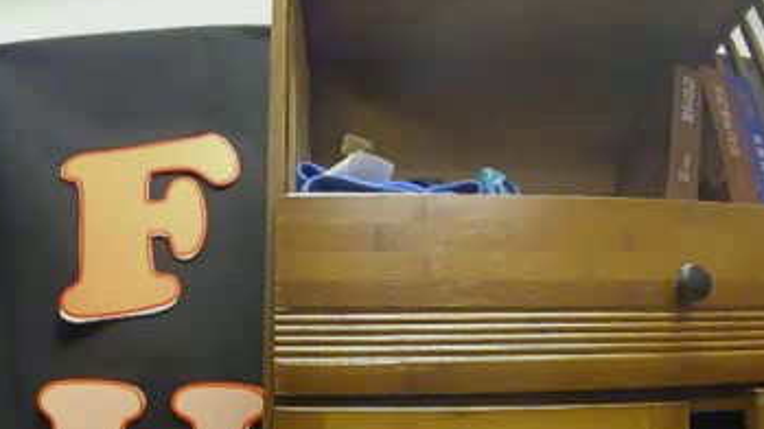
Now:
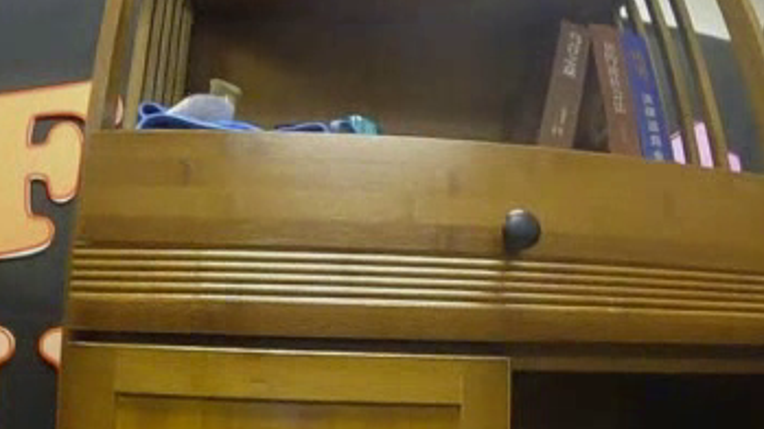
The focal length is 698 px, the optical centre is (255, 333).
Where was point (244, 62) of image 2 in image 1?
[368, 115]
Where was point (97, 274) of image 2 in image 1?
[301, 339]
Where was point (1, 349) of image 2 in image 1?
[131, 406]
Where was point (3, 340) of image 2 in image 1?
[133, 398]
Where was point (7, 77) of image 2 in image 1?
[115, 132]
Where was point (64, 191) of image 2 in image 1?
[188, 248]
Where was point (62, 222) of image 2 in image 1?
[212, 281]
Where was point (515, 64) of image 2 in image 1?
[629, 110]
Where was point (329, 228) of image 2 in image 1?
[522, 287]
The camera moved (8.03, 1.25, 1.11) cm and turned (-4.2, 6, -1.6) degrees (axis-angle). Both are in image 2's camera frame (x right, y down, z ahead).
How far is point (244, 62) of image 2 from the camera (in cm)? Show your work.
Match in image 1: (368, 115)
Lens distortion: too large to triangulate
Estimated depth: about 84.3 cm
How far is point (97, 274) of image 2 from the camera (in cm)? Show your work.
Match in image 1: (301, 339)
Lens distortion: too large to triangulate
Estimated depth: about 42.2 cm
